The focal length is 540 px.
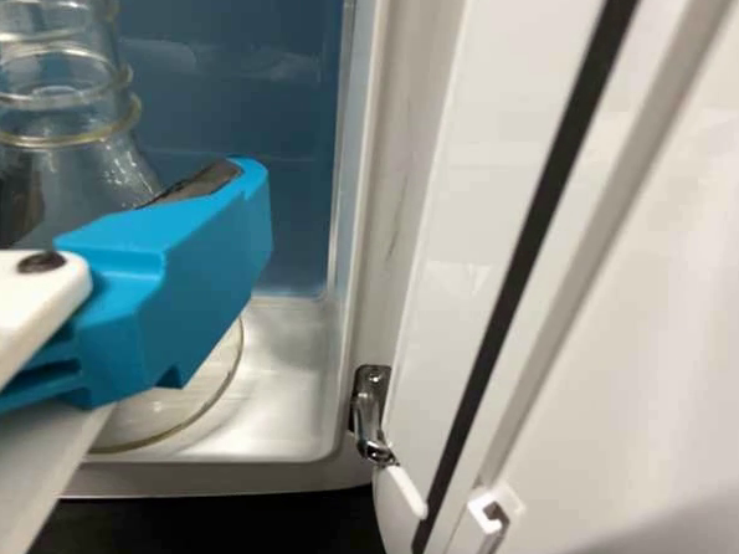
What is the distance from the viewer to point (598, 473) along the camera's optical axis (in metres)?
0.094

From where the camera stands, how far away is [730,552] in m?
0.075

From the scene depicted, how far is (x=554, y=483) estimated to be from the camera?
105 millimetres

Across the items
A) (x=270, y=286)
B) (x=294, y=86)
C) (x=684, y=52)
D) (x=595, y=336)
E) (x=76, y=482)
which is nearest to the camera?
(x=684, y=52)

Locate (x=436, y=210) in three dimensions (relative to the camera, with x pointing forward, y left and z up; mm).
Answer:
(112, -14, 14)

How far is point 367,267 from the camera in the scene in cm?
13.8

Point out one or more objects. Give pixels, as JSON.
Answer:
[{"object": "flask", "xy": [67, 111]}]

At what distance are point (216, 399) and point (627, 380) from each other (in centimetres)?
16.1

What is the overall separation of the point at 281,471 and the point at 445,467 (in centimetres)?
8.5

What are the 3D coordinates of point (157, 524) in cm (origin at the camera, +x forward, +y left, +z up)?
(19.8, 7.7, -9.0)

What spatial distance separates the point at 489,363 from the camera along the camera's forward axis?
106 millimetres

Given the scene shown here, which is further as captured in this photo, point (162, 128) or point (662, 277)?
point (162, 128)

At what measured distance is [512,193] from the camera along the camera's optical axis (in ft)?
0.294

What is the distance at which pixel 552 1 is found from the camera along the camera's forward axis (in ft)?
0.245

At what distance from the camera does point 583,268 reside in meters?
0.082

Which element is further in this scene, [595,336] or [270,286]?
[270,286]

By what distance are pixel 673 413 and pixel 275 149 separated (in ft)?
0.965

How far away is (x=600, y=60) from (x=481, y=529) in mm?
99
